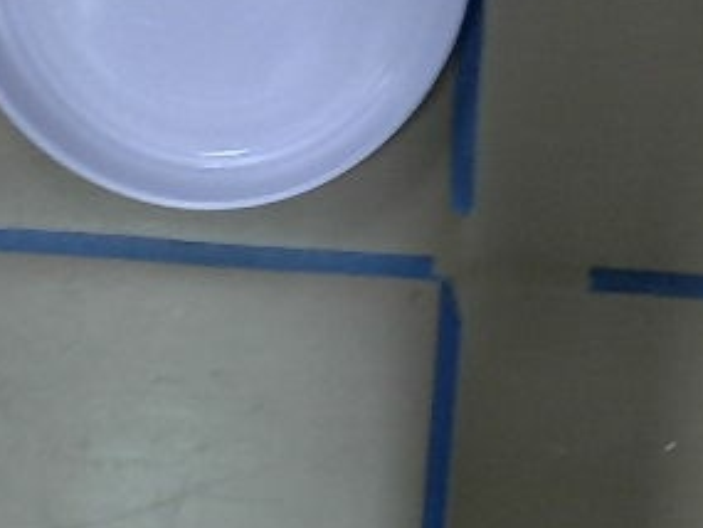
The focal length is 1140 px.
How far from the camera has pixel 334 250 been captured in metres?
0.473

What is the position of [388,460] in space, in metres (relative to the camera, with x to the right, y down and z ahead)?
(0.016, 0.084, 0.481)

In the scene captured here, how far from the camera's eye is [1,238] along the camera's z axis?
0.475 metres

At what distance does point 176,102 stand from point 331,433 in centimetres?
15.0

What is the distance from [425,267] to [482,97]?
0.235 feet

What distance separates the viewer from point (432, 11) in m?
0.449

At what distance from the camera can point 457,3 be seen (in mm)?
443

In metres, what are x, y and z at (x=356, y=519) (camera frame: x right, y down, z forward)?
(0.002, 0.110, 0.483)

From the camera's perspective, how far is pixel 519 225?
0.471 meters

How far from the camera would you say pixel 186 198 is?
1.472 feet

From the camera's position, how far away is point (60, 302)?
477 millimetres

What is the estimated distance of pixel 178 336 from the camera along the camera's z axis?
18.80 inches

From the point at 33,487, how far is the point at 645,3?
1.056 ft

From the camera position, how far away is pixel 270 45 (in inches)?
18.22

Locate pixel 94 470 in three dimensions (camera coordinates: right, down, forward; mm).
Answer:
(-110, 88, 483)

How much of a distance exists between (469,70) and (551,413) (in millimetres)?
145

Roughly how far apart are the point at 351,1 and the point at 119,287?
5.86 inches

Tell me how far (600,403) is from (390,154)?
136 millimetres
